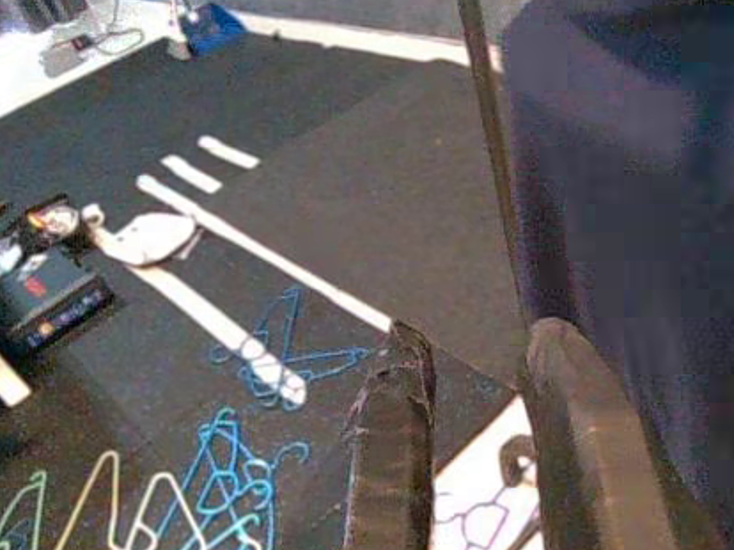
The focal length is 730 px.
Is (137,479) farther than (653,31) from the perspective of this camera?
Yes

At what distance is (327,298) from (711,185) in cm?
112.5

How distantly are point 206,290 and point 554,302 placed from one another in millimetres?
1182

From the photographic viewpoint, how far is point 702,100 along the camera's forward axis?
10.23 inches

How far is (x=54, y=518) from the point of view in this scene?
1.132 meters

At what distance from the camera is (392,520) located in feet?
0.216

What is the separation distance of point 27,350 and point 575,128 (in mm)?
1396

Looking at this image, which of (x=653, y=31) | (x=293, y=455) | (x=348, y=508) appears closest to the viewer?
(x=348, y=508)

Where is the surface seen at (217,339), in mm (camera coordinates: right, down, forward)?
(-272, 121, 1365)

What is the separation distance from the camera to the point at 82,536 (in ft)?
3.579

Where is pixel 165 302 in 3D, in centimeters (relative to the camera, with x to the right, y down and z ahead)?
(-40.1, 5.7, 149.9)

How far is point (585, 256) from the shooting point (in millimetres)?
348

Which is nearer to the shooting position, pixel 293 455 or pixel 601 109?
pixel 601 109

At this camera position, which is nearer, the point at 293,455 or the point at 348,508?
the point at 348,508

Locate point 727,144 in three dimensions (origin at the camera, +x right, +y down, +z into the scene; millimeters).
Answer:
(128, -46, 254)

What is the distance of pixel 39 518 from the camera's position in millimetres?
1140

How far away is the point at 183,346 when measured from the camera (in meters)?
1.372

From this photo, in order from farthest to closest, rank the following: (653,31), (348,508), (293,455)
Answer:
(293,455) > (653,31) > (348,508)

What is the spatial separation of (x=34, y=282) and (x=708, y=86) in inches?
60.07

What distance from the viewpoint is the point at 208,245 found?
1630 millimetres

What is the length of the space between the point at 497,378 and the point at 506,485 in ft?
0.612

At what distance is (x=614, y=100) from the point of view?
0.290 meters

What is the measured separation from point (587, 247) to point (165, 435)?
100.3 cm
